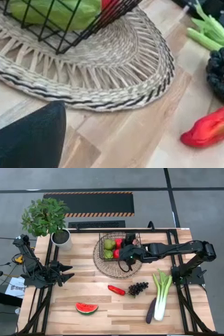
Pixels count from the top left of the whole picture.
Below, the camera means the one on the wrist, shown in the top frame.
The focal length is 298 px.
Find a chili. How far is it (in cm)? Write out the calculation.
Location: (214, 127)
Edges: (206, 114), (220, 140)
Size in the image = √((220 − 206)² + (140 − 114)²) = 30 px
Real size ≈ 3.8 cm
Depth = focal length × real size / size in the image = 298 × 3.8 / 30 = 37.7 cm
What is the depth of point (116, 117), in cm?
32.4
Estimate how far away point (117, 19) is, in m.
0.490
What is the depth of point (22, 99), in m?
0.272
